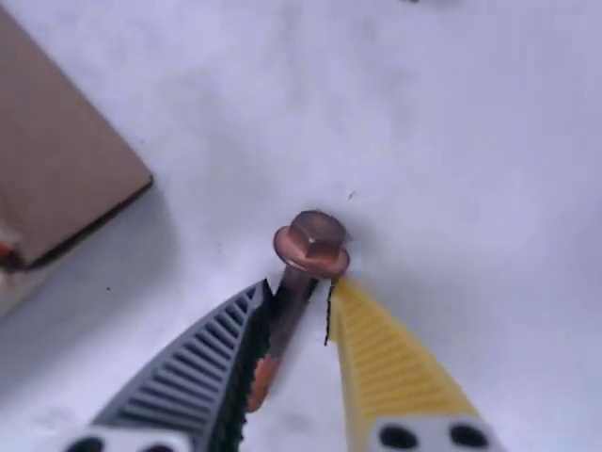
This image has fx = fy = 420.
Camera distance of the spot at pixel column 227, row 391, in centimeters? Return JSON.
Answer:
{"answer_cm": 8.7}
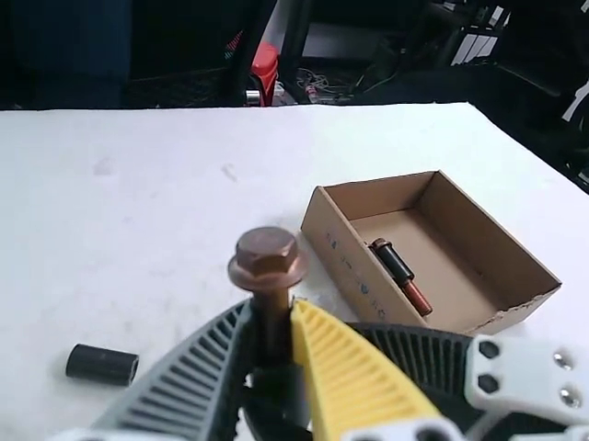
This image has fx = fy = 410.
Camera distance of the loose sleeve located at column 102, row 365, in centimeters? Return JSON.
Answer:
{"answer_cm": 28.3}
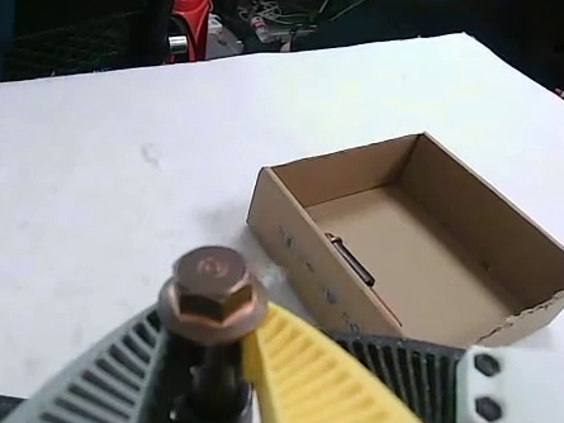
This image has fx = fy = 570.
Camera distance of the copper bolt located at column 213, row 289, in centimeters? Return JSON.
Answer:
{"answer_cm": 10.9}
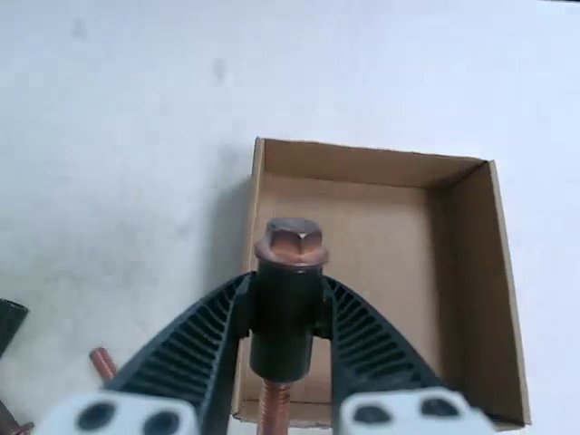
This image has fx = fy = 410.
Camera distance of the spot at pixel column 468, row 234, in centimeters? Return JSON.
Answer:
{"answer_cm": 26.8}
